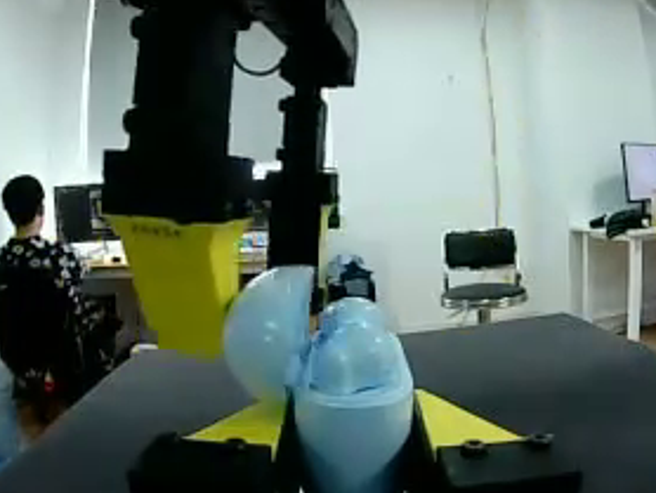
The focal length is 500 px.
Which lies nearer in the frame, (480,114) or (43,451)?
(43,451)

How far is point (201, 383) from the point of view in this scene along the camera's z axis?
56.7 centimetres

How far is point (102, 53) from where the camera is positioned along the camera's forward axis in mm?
2840

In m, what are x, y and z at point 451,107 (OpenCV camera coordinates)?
(0.762, -0.854, 2.915)

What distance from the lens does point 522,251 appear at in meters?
3.001

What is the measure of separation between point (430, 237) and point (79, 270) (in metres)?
1.963

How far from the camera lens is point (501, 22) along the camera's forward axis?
9.506 feet

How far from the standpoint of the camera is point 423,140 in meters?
2.921

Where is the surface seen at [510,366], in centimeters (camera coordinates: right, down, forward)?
(20.9, 14.2, 53.7)

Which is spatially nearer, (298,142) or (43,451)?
(298,142)

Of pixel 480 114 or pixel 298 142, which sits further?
pixel 480 114

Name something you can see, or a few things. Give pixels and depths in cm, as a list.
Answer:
- case [355,423]: 8.7 cm

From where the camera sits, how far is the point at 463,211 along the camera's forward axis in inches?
115.97

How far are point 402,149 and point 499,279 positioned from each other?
3.634 ft

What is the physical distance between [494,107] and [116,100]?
240.3 cm

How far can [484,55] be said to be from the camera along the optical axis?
290.8 cm

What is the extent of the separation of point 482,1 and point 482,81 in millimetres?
578

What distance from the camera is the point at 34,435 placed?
1838 mm
